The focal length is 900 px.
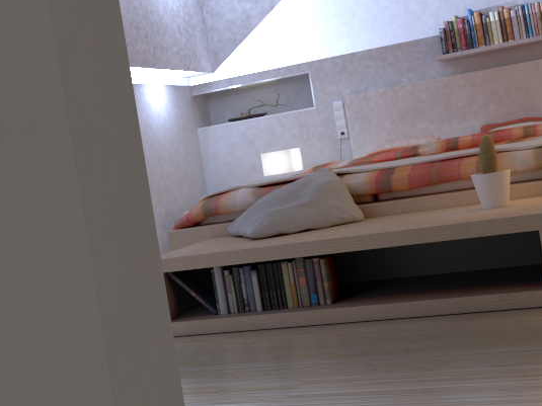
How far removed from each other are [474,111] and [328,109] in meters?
1.11

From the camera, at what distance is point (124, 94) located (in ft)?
4.75

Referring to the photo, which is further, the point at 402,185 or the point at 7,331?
the point at 402,185

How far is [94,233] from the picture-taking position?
1.31 meters

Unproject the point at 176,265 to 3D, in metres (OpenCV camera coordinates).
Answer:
(-0.36, 0.24, 3.44)

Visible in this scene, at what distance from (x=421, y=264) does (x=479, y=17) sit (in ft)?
10.4

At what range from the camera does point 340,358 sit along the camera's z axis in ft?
8.90

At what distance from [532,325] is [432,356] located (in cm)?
39

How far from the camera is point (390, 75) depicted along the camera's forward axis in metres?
6.78

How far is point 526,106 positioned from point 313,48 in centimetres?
165

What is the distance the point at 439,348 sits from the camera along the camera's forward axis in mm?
2656

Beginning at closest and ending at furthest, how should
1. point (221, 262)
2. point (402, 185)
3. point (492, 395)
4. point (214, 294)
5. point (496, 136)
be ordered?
point (492, 395), point (221, 262), point (214, 294), point (402, 185), point (496, 136)

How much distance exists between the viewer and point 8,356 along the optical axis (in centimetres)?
136

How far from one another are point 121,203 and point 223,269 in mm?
2104

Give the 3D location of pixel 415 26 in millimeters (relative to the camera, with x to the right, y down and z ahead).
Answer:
(1069, -1306, 6673)

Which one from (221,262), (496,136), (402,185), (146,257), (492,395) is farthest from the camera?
(496,136)

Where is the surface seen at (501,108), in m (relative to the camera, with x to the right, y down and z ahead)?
(1.63, -0.67, 6.44)

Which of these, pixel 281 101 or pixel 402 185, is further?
pixel 281 101

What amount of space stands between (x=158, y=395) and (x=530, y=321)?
170 cm

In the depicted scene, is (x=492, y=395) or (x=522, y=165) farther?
(x=522, y=165)

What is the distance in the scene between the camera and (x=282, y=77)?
7063 millimetres

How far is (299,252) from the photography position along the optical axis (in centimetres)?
326

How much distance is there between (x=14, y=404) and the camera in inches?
53.7
